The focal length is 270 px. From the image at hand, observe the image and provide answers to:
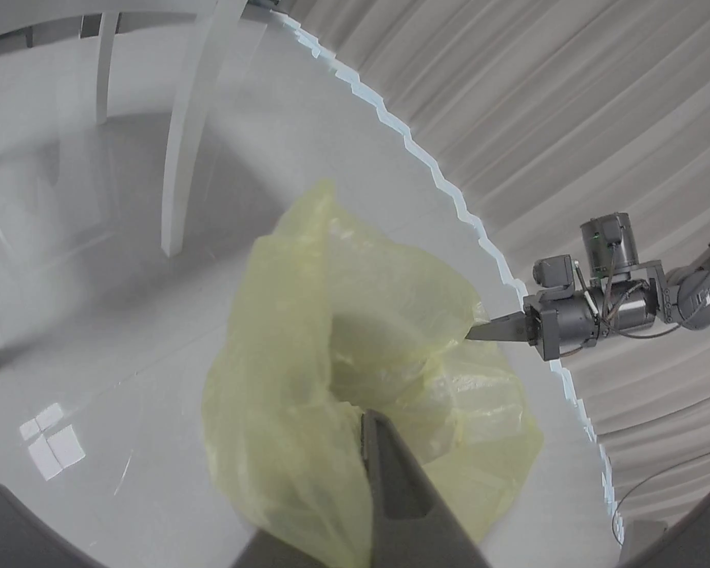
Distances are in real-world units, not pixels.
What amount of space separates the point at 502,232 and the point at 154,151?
1.30 m

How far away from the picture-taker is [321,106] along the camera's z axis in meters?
0.90

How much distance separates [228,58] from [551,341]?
46.59 inches

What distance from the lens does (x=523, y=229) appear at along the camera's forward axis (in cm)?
107.3

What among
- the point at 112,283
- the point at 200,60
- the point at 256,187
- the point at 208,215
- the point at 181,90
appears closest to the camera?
the point at 200,60

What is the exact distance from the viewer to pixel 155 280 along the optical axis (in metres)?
0.35

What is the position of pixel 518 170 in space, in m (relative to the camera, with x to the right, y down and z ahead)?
(0.702, -0.480, 0.972)

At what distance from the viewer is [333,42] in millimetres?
1171

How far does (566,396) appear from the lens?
1.12 metres

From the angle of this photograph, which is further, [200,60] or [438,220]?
[438,220]

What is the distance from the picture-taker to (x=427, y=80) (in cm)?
103.7

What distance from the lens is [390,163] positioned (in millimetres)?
985

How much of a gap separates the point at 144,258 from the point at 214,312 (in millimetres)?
144

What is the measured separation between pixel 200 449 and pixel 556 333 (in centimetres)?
42.4

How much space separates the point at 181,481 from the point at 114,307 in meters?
0.25

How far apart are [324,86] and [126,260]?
43.84 inches

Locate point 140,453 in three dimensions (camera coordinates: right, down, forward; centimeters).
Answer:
(-27.0, 21.6, 24.3)

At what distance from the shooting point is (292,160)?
0.65 metres

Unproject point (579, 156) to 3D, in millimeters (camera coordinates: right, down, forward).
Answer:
(929, -520, 823)

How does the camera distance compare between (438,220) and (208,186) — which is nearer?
(208,186)

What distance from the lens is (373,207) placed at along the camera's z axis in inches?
30.15

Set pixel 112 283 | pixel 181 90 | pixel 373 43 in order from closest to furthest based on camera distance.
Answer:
pixel 181 90 → pixel 112 283 → pixel 373 43
